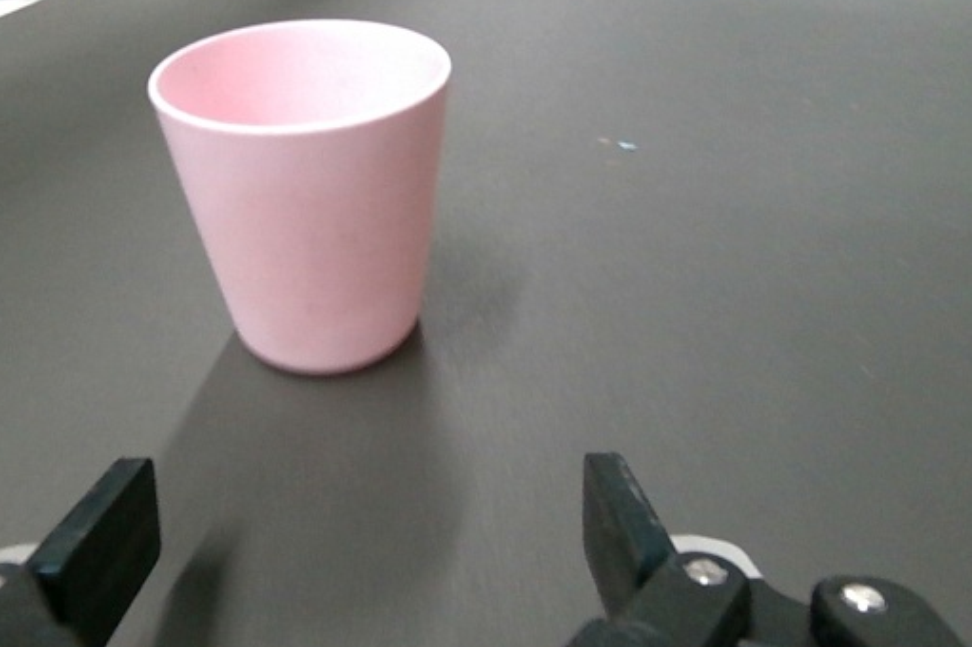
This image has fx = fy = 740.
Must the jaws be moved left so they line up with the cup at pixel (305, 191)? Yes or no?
yes
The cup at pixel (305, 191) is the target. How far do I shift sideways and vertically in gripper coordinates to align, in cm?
left: 1.6 cm, then up: 7.0 cm
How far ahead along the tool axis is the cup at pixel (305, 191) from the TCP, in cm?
0.9 cm
